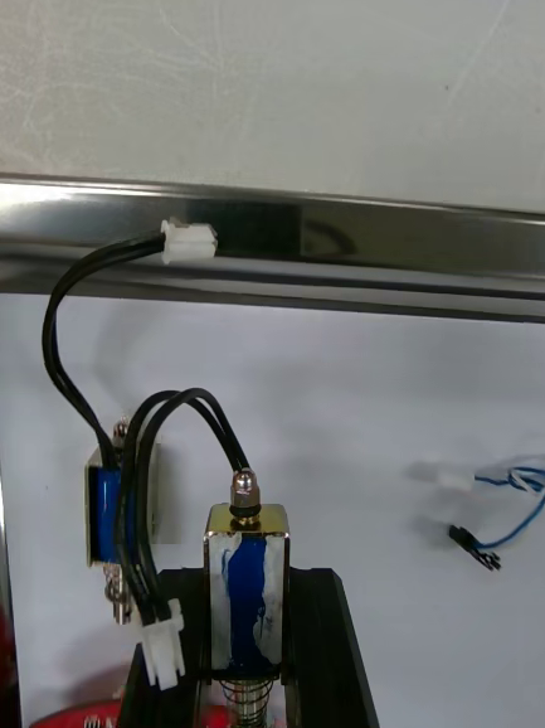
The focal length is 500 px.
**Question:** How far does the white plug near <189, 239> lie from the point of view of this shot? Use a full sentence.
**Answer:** Measured from the camera, the white plug near <189, 239> is 80 mm away.

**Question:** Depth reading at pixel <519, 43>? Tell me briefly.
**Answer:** The camera depth at pixel <519, 43> is 108 mm.

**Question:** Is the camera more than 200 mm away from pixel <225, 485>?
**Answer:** No.

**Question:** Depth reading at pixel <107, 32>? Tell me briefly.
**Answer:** The camera sees pixel <107, 32> at a depth of 101 mm.

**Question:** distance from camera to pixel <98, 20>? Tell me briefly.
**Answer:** Pixel <98, 20> sits 100 mm from the camera.

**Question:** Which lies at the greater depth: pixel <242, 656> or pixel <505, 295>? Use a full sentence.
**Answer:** Comparing pixel <505, 295> and pixel <242, 656>, the more distant object is pixel <505, 295>.

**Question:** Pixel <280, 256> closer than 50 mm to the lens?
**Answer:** No.

